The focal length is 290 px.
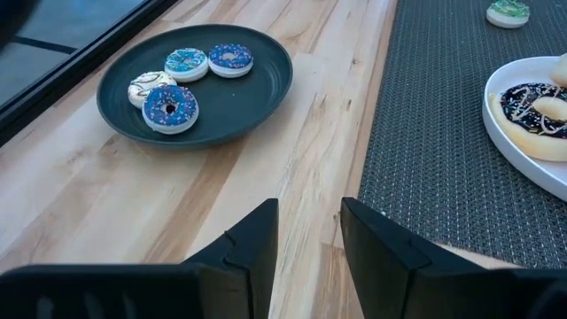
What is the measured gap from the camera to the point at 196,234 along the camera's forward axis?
0.697ft

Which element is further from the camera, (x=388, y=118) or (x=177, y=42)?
(x=177, y=42)

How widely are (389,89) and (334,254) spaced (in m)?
0.198

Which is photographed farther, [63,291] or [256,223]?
[256,223]

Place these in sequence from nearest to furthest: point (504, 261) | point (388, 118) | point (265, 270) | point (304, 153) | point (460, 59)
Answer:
1. point (265, 270)
2. point (504, 261)
3. point (304, 153)
4. point (388, 118)
5. point (460, 59)

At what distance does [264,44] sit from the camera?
1.078 feet

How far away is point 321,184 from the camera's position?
0.237 m

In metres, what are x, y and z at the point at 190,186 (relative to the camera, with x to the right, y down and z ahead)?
(-0.080, 0.019, 0.239)

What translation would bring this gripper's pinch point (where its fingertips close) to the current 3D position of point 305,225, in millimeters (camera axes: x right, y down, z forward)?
(4, 28, 105)

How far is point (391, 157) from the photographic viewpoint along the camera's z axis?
0.252m

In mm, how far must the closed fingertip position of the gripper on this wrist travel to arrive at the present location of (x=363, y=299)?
36

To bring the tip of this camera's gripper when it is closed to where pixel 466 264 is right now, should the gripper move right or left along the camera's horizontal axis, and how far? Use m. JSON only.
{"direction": "right", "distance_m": 0.028}

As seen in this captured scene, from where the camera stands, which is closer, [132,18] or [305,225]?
[305,225]

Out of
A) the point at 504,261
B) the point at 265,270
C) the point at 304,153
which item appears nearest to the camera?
the point at 265,270

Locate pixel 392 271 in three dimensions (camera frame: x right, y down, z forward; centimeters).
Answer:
(2.4, 2.5, 6.5)

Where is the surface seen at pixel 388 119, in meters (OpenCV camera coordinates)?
(0.101, -0.043, 0.282)

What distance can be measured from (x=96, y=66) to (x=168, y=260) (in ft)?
0.915

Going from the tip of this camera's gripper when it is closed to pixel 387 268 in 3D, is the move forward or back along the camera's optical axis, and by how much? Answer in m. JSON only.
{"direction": "back", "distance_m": 0.042}

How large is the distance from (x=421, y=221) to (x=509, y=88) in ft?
0.564

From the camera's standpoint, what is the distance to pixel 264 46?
328 mm

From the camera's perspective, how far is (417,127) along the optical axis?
275 mm

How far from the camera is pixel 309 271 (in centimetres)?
19.4

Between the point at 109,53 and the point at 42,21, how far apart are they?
2.230 m

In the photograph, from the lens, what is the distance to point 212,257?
2.47 inches

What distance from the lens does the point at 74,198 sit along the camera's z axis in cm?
23.3

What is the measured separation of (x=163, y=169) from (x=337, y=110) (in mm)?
176

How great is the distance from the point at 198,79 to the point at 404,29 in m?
0.281
